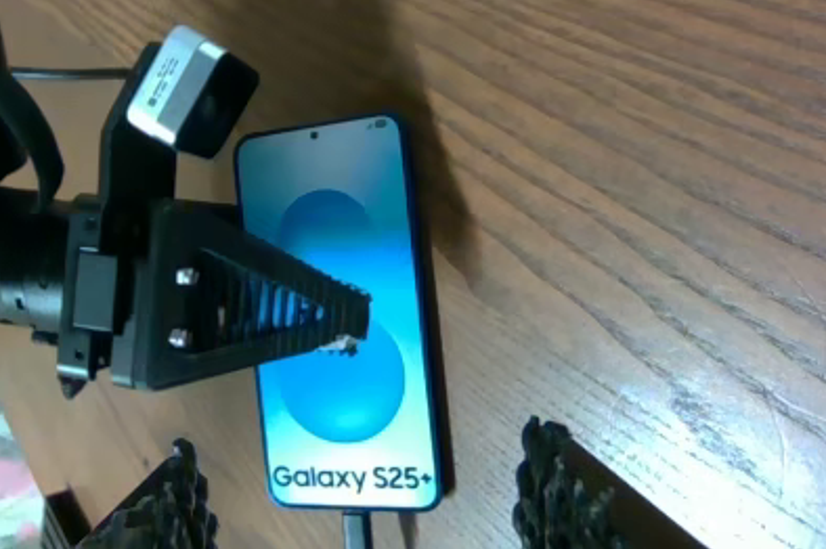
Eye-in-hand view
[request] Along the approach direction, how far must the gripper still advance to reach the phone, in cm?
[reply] 18.9 centimetres
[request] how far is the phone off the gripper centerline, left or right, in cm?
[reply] Left: 0.9 centimetres
